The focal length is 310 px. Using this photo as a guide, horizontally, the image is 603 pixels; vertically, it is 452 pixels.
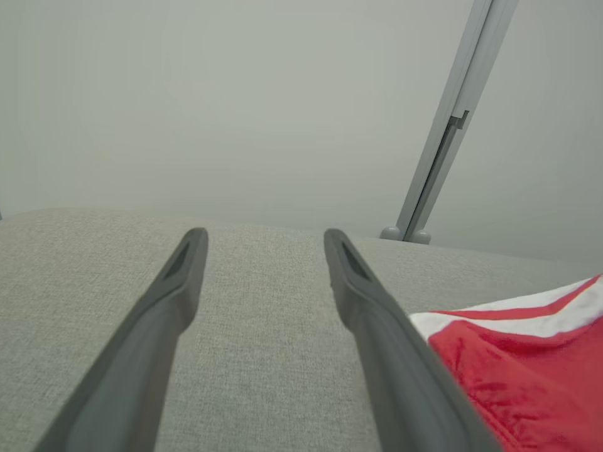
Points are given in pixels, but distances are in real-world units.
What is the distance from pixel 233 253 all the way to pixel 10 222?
0.935 ft

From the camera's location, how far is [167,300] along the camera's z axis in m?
0.07

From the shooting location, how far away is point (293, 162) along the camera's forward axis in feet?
2.12

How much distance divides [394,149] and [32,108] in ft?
2.49

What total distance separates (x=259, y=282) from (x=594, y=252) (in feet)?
2.88

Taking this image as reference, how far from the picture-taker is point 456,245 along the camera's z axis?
0.75m

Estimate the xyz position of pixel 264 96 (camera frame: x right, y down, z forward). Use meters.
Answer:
(-0.070, -0.250, 0.579)

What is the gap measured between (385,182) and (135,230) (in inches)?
19.88

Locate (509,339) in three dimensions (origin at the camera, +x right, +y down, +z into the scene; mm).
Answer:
(162, 89, 252)

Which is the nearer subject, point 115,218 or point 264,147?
point 115,218

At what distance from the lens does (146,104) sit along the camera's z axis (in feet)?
1.90

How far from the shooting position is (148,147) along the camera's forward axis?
2.044 feet

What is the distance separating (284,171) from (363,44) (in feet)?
0.91

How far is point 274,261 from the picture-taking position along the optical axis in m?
0.32

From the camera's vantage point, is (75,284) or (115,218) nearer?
(75,284)

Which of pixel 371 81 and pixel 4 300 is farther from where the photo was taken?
pixel 371 81

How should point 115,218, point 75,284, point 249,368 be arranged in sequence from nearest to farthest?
point 249,368
point 75,284
point 115,218

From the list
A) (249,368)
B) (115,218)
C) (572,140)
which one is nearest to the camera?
(249,368)

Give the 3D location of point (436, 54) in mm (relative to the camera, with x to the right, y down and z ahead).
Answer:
(239, -305, 550)

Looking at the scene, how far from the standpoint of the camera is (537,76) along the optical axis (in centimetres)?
57.0

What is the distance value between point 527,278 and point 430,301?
0.16 meters

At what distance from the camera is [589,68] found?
563 mm

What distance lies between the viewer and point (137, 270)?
10.93 inches
